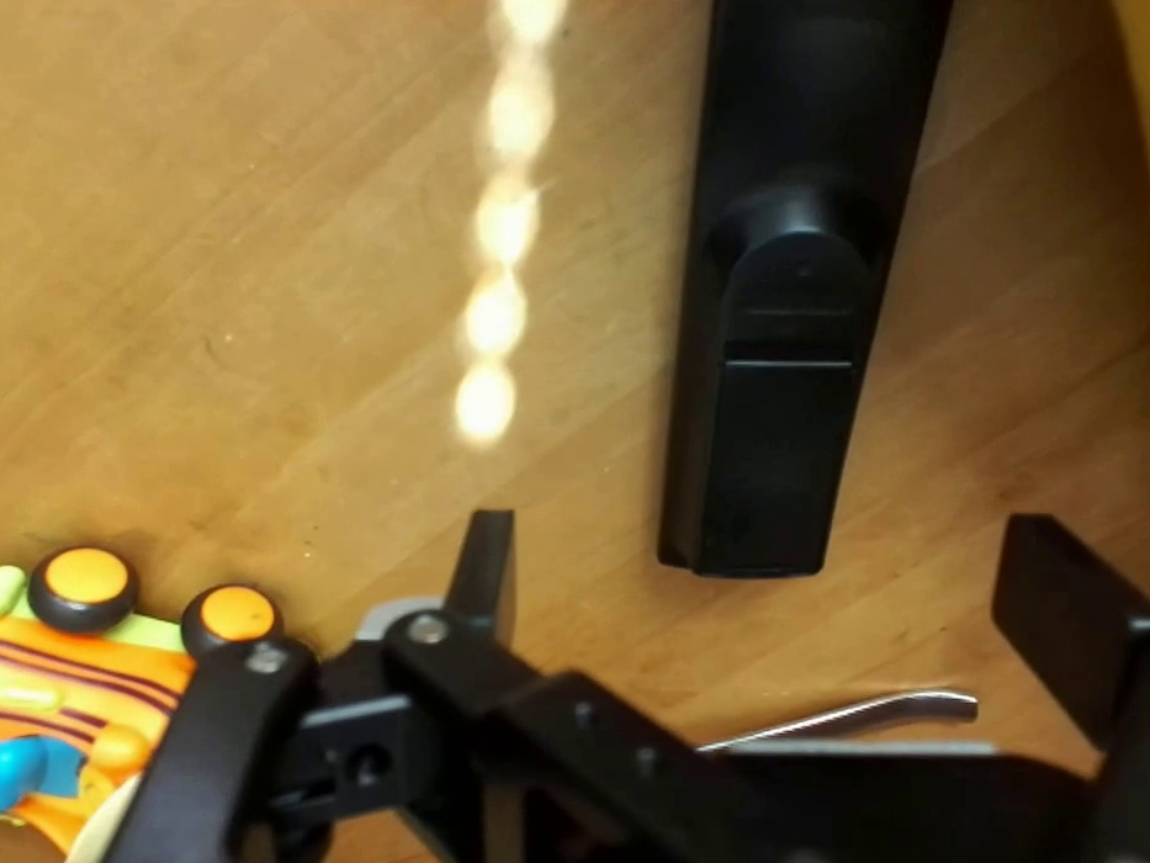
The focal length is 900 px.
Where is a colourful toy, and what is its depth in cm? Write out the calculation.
Position in the image: (41, 676)
Edge pixels: (35, 827), (108, 552)
Span in pixels = √((108 − 35)² + (827 − 552)²) = 285 px
Physical span ≈ 8.7 cm
Distance = focal length × physical span ÷ span in pixels = 900 × 8.7 ÷ 285 = 27.5 cm
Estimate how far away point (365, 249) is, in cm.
22.8
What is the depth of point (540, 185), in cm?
22.1
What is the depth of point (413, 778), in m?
0.116
